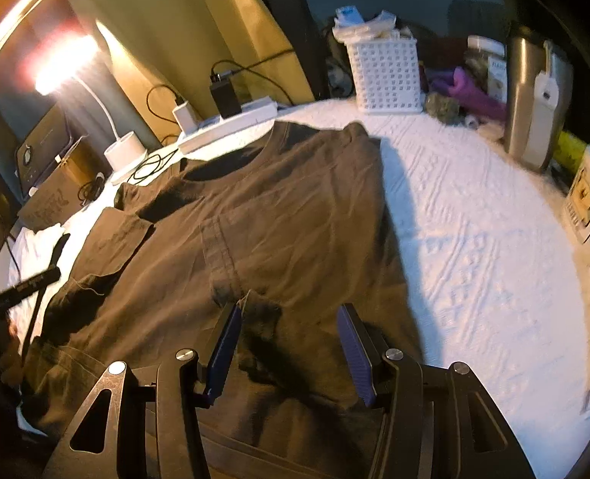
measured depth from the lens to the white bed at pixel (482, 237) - 13.8 centimeters.
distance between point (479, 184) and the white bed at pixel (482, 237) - 6.7 centimeters.
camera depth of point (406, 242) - 15.6 centimeters.
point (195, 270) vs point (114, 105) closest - Point (195, 270).
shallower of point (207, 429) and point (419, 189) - Point (207, 429).
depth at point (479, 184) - 16.7 centimeters.
